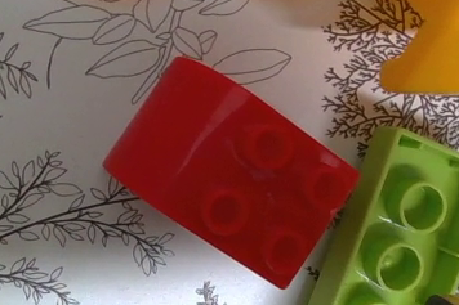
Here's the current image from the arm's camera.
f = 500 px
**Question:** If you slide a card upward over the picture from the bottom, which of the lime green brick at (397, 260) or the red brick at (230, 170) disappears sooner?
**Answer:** The lime green brick.

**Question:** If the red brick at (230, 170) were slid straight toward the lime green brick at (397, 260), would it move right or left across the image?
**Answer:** Right.

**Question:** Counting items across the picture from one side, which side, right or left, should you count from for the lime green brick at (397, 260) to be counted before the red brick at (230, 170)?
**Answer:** Right.

